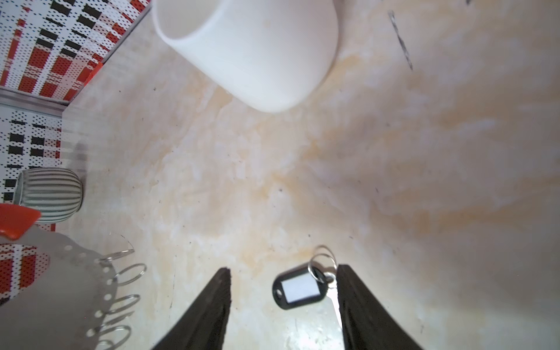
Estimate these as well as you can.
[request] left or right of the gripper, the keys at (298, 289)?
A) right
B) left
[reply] A) right
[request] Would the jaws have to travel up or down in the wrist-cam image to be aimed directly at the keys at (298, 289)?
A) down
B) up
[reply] A) down
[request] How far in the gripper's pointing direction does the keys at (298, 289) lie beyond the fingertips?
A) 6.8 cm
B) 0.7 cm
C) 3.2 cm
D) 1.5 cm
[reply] C) 3.2 cm
